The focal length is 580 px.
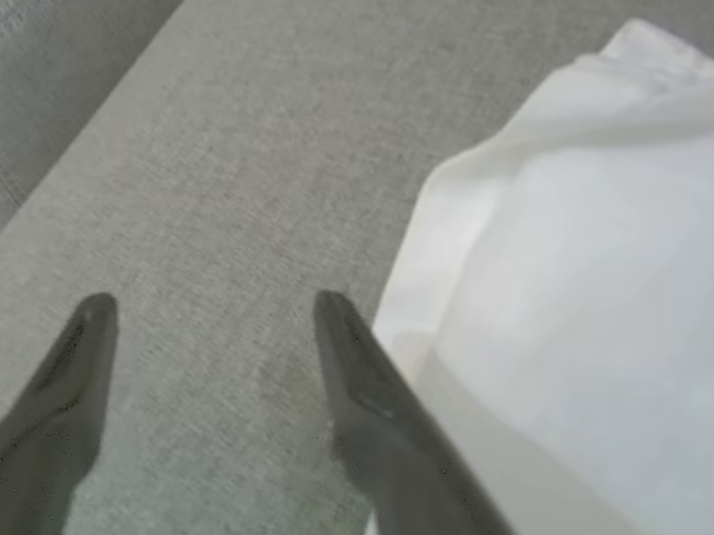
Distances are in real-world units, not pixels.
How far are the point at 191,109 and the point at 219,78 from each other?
0.046 ft

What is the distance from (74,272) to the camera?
155mm

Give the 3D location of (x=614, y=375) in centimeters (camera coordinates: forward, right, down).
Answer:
(11.8, 4.6, 2.0)

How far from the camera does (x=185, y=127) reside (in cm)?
17.1

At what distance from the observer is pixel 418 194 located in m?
0.15

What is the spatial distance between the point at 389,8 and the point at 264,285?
9.3 centimetres

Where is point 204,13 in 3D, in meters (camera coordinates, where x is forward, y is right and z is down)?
(0.195, -0.053, -0.090)

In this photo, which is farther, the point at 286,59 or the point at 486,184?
the point at 286,59

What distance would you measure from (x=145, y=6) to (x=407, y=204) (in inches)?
9.71

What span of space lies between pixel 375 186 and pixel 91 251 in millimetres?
84

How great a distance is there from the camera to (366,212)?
147 millimetres

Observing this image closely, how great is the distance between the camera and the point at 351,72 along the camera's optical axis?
0.17m

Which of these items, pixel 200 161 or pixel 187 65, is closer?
pixel 200 161

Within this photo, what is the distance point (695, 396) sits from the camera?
11.6 cm

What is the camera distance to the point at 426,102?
0.519ft

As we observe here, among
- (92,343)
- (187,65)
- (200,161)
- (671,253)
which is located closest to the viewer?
(92,343)

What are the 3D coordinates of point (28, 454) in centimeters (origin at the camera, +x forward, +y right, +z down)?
(6.6, -4.1, 2.4)

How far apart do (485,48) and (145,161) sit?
101 mm

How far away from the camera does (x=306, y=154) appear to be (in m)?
0.16

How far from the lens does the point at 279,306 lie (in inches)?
5.49

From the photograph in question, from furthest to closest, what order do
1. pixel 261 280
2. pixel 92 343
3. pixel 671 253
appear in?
pixel 261 280 → pixel 671 253 → pixel 92 343

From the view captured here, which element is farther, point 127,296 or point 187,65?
point 187,65

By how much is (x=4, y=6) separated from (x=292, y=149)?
0.21m
